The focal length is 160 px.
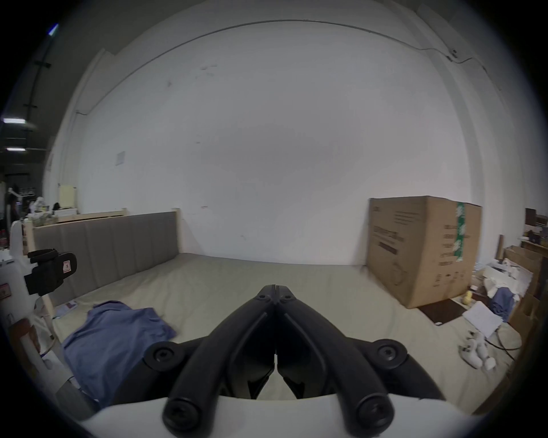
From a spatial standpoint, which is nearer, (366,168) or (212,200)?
(366,168)

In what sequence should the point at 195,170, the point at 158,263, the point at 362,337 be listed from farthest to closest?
1. the point at 195,170
2. the point at 158,263
3. the point at 362,337

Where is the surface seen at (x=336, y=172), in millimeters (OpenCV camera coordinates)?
(445, -332, 1062)

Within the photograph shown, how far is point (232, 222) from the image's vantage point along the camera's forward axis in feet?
3.935

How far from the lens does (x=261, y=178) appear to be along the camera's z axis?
113.9 centimetres

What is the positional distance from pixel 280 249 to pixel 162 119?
67.93 inches

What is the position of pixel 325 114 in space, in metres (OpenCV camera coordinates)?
(0.395, -0.796, 1.023)

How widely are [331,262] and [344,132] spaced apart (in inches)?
38.53

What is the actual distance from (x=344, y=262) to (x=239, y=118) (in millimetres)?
1380

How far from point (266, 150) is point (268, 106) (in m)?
0.385

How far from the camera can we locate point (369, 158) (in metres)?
1.014

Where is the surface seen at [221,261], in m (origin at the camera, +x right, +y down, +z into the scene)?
(-0.377, 0.304, 1.115)

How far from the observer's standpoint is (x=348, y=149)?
1.030 meters

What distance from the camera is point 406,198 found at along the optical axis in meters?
0.595

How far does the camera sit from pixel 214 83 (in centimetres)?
110.4

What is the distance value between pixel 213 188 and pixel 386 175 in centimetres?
133.2

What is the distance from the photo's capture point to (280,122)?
107.6 cm

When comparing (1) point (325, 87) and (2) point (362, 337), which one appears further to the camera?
(1) point (325, 87)

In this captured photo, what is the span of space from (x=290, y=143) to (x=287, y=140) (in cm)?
3.3

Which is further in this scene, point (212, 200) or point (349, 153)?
point (212, 200)

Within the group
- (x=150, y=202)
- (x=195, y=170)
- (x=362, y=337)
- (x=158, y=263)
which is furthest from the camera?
(x=150, y=202)

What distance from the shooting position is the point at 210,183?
1.196 m

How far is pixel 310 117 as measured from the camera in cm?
104.2
